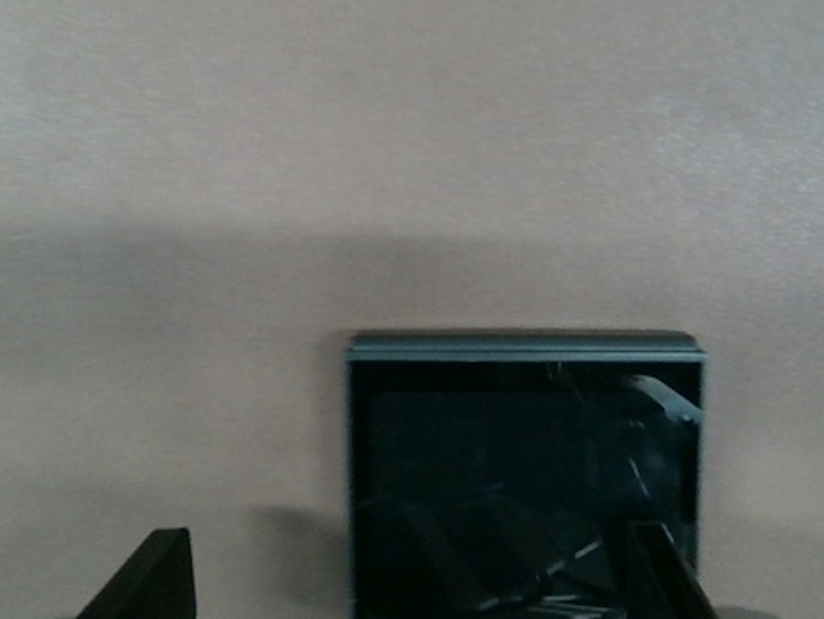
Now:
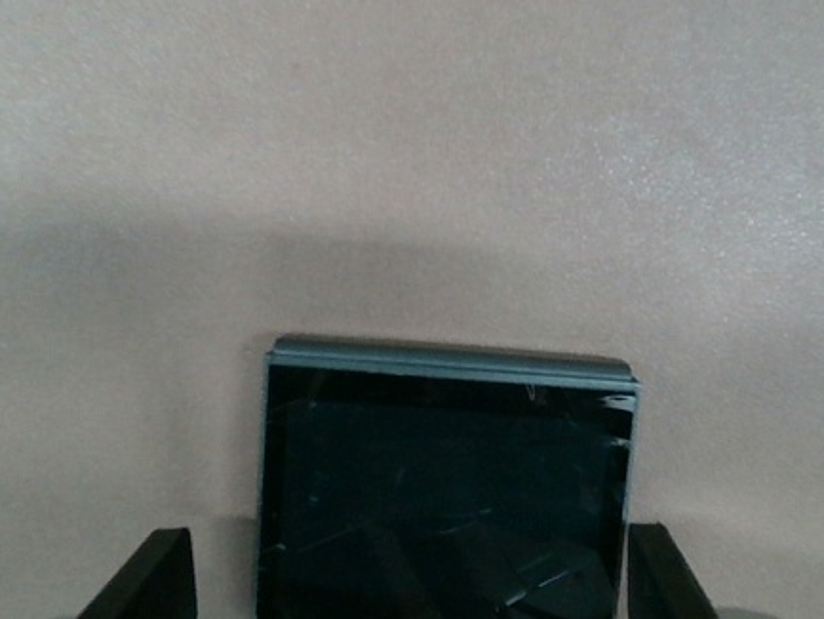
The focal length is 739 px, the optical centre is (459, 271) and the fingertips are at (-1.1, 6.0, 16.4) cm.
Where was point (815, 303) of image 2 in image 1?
out of view
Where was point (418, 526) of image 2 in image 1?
[502, 505]
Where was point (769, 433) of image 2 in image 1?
out of view
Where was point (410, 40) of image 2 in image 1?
[455, 39]
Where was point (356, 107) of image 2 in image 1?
[409, 108]
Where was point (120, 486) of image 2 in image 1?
[210, 485]
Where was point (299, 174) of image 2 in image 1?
[360, 177]
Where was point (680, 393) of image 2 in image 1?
[743, 360]
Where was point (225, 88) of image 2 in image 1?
[283, 101]
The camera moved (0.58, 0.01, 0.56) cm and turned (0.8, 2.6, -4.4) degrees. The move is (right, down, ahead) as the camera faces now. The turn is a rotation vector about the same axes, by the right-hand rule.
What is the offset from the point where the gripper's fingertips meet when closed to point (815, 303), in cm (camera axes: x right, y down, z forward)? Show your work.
In image 1: out of view, so can't triangulate
Depth ≈ 15.3 cm
Right of the camera = (x − centre x) × depth / focal length = (815 − 459) × 15.3 / 739 = 7.4 cm
Down from the camera = (y − centre y) × depth / focal length = (303 − 271) × 15.3 / 739 = 0.7 cm
From the fingertips = (right, down, depth) − fingertips = (7.4, 0.7, 15.3) − (-1.1, 6.0, 16.4) = (8.5, -5.3, -1.1) cm
If I closed now, would that point be between the fingertips? no
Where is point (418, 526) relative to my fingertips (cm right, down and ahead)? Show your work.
In image 1: (502, 505)
Lens distortion: small
Without the rotation = (502, 505) rotated by (-0.8, -2.6, 4.4) degrees = (450, 517)
Disparity in x = 450 − 418 = 32 px
Pixels from centre = 450 − 459 = -9 px
Depth = (focal length × move right − pixels from centre × move ahead) / disparity = (739 × 0.58 − (-9) × 0.56) / 32 = (428.62 − (-5.04)) / 32 = 433.66 / 32 = 13.6 cm
Right of the camera = (x − centre x) × depth / focal length = (418 − 459) × 13.6 / 739 = -0.8 cm
Down from the camera = (y − centre y) × depth / focal length = (526 − 271) × 13.6 / 739 = 4.7 cm
From the fingertips = (right, down, depth) − fingertips = (-0.8, 4.7, 13.6) − (-1.1, 6.0, 16.4) = (0.3, -1.3, -2.8) cm
If I closed now, would that point be between the fingertips? maybe
